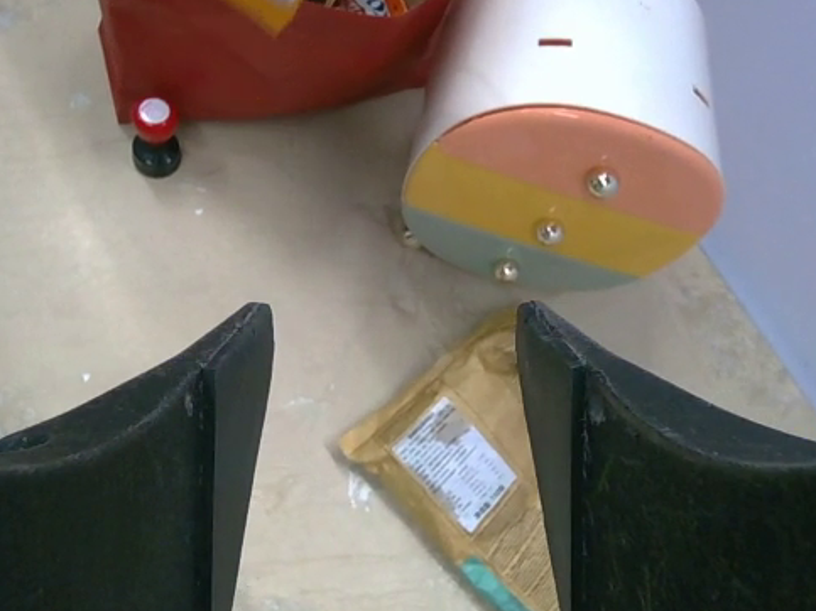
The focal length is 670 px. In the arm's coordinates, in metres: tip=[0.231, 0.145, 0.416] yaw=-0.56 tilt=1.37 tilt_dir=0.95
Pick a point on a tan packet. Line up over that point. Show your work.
Tan packet: at (446, 446)
Spot straight below the gripper: (254, 496)
Error right in the image ~ 0.141 m
Error up in the image ~ 0.037 m
Image right, in the arm's axes = (cos(yaw), sin(yaw)) = (cos(-0.56), sin(-0.56)) = (0.847, -0.531)
Image up, in the arm's axes = (-sin(yaw), cos(yaw)) = (0.531, 0.847)
Move = error right * image right + error up * image up = 0.141 * (0.847, -0.531) + 0.037 * (0.531, 0.847) = (0.139, -0.044) m
Goal = tip + move = (0.231, 0.145) + (0.139, -0.044) = (0.370, 0.101) m
Distance to move = sqrt(0.139**2 + (-0.044)**2) = 0.146 m
Lined up to begin with (within 0.02 m)? 0.146 >= 0.02, so no
